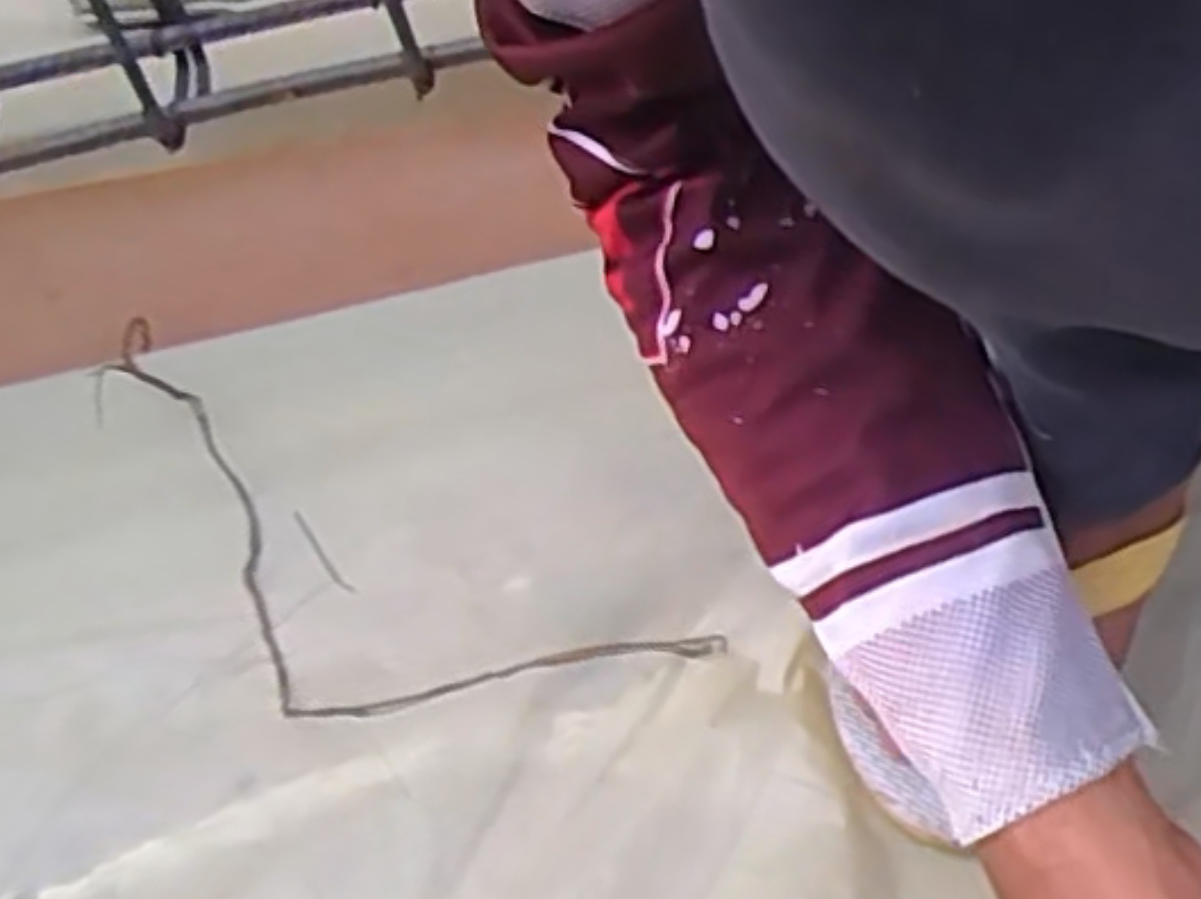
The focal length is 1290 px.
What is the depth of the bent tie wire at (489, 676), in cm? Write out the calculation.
Opposite edges: (124, 335), (718, 654)
Physical span ≈ 26.1 cm
Span in the image = √((718 − 124)² + (654 − 335)²) = 674 px
Distance from the camera = focal length × physical span / span in the image = 1290 × 26.1 / 674 = 50.0 cm
